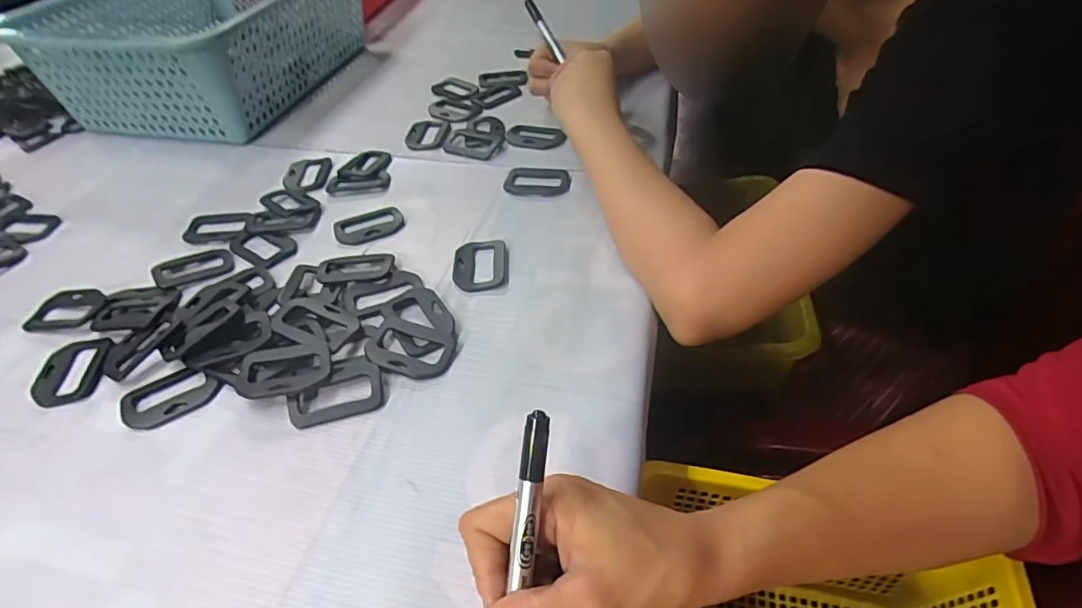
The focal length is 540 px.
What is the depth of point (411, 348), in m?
0.37
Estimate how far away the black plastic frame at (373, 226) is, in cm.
48.7
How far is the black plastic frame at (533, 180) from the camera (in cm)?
52.0
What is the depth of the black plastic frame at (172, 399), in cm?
36.7
